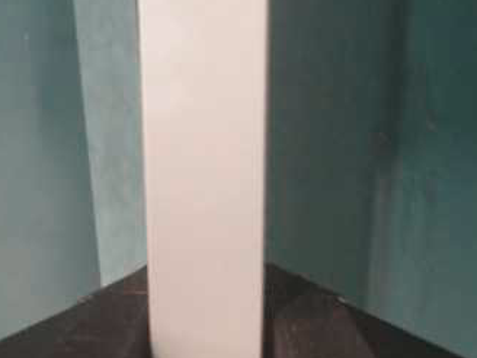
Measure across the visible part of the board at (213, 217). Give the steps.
Real size ≈ 1.4 cm
Opposite edges: (146, 217), (263, 217)
Size in pixels = 263 − 146 = 117 px
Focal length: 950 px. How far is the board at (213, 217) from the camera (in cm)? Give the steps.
Depth = focal length × real size / size in pixels = 950 × 1.4 / 117 = 11.4 cm
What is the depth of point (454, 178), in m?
0.189
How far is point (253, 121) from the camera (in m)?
0.111
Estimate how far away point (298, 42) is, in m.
0.179
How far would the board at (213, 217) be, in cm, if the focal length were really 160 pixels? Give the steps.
Depth = focal length × real size / size in pixels = 160 × 1.4 / 117 = 1.9 cm
